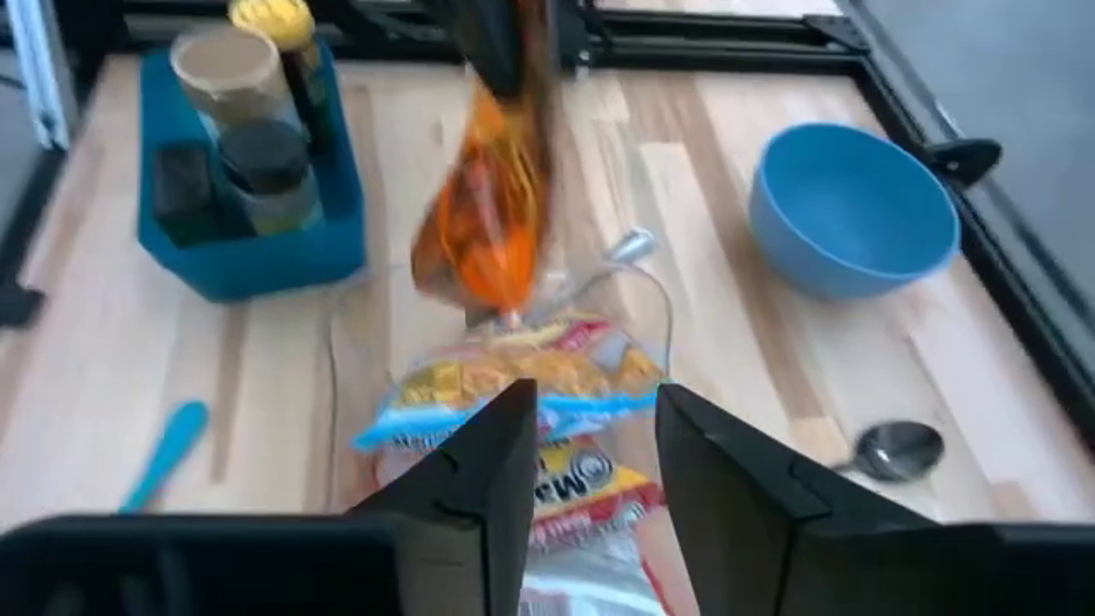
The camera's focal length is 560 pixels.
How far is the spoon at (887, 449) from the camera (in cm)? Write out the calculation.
Real span ≈ 3.8 cm
Endpoints: (887, 423), (887, 481)
Span in pixels = 481 - 423 = 58 px
Distance = focal length * real span / span in pixels = 560 * 3.8 / 58 = 36.7 cm
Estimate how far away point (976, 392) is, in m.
0.411
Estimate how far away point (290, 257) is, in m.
0.346
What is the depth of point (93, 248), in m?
0.378
